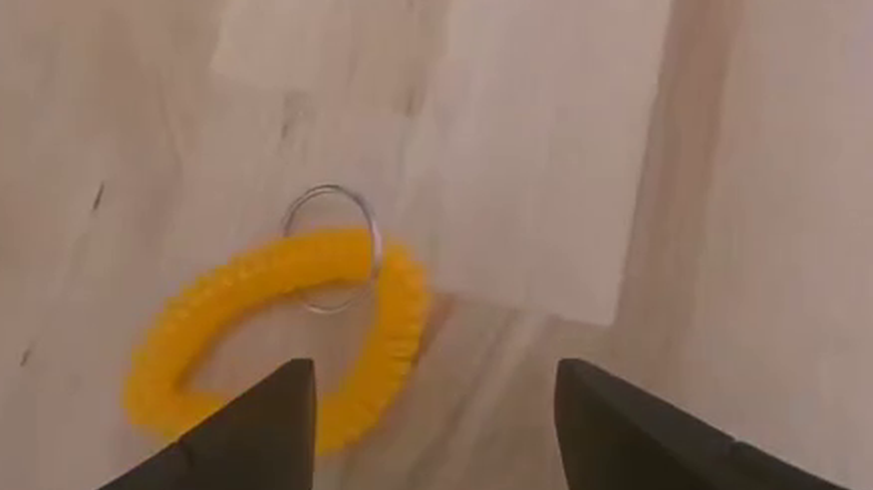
how far is the orange spring keychain at (272, 335) off the gripper centerline, left or right? Tell me briefly.
3.2 cm to the left, roughly.

Give the along-axis distance from the fingertip plane to the orange spring keychain at (272, 335). Tell me briefly.
Roughly 2.1 cm ahead of the tips.

